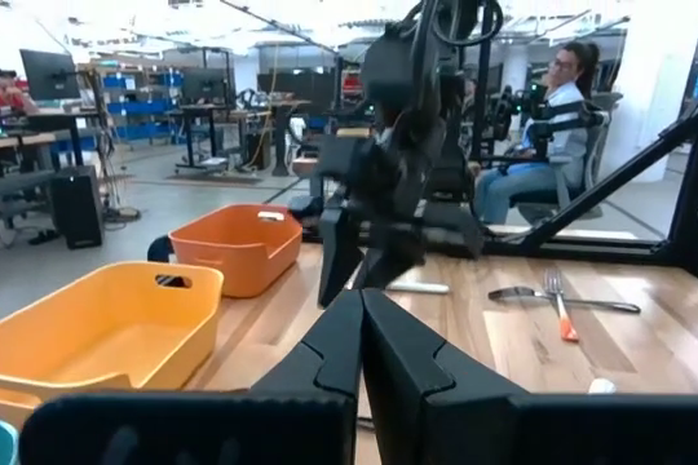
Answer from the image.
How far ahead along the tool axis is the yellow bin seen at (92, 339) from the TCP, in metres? In the gripper's forward direction, the gap from the tips to the yellow bin seen at (92, 339) measures 0.27 metres.
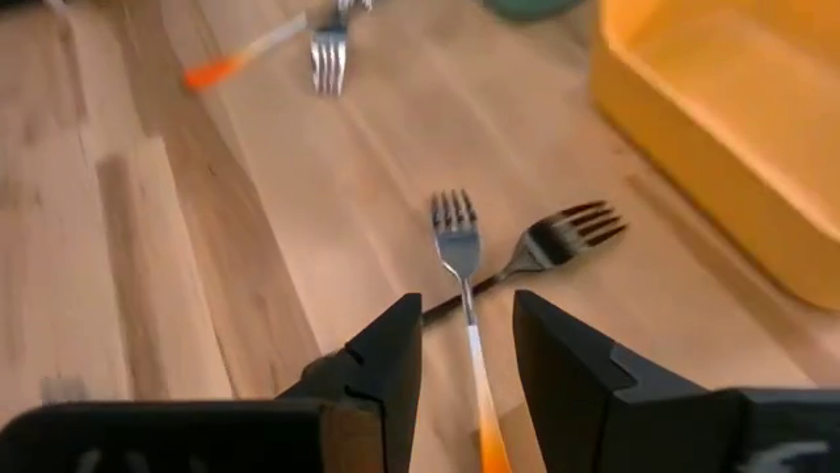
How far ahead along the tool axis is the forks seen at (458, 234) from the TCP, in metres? In the gripper's forward direction, the gap from the tips to the forks seen at (458, 234) measures 0.10 metres.
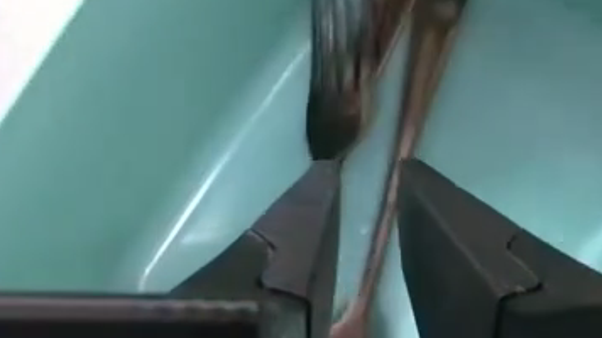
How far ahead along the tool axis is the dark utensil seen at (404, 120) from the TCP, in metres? In the gripper's forward direction, the gap from the tips to the dark utensil seen at (404, 120) measures 0.06 metres.
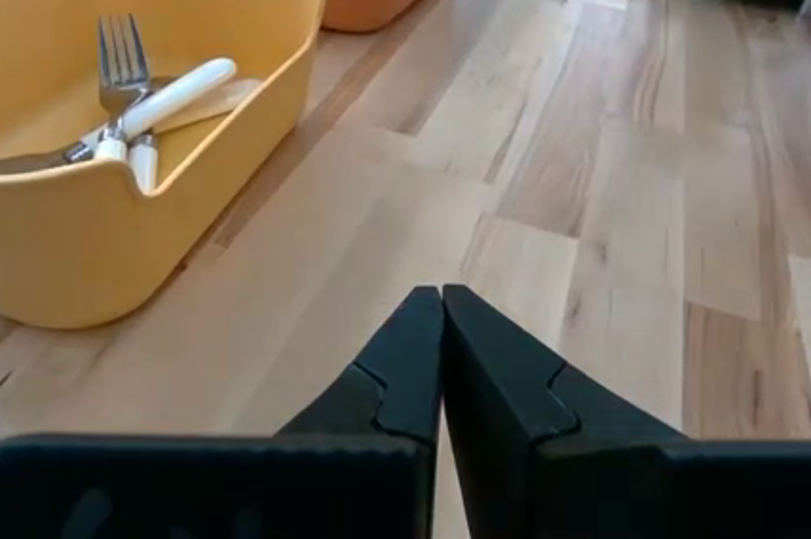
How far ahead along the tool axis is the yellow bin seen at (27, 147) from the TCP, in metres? In the gripper's forward direction, the gap from the tips to the yellow bin seen at (27, 147) measures 0.19 metres.
